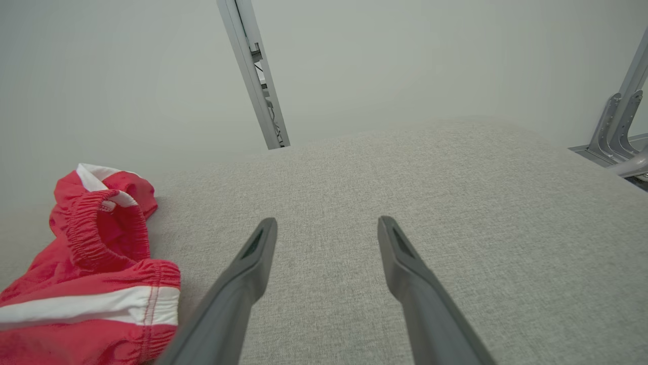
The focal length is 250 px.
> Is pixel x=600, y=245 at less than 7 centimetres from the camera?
no
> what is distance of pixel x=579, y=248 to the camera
approx. 17.7 centimetres
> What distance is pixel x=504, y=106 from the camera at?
approx. 68.9 centimetres
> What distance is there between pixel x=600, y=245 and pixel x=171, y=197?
approx. 43.1 centimetres
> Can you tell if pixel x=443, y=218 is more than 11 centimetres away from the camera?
yes
